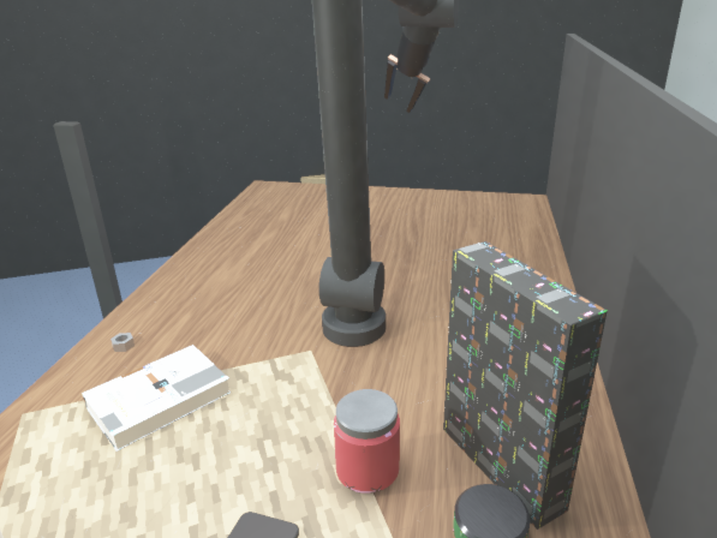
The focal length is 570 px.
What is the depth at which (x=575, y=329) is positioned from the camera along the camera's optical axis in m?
0.536

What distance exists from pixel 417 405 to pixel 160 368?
0.404 meters

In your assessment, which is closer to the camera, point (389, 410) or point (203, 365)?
point (389, 410)

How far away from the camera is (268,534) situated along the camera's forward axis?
66.4 centimetres

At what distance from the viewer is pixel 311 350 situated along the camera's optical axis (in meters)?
0.989

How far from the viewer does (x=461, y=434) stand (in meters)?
0.765

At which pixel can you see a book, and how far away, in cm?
[155,395], 85.4 cm

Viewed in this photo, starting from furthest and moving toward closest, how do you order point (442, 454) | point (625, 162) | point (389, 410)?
point (625, 162), point (442, 454), point (389, 410)

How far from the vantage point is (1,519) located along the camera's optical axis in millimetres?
710

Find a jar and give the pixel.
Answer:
(366, 441)

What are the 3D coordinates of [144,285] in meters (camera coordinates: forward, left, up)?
(1.209, 0.442, -0.033)

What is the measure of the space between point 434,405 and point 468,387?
0.149 meters

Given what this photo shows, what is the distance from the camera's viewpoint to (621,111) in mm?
861

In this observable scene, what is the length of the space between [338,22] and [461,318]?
0.419 meters

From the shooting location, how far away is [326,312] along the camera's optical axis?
1028 millimetres

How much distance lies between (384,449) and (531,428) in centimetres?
17.5

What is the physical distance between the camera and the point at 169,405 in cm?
83.4

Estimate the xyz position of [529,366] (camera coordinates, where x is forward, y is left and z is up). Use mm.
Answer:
(601, -183, -105)

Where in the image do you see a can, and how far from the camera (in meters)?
(491, 524), 0.632 meters

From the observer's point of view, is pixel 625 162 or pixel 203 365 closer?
pixel 625 162

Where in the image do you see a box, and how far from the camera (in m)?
(519, 375), 0.620 m
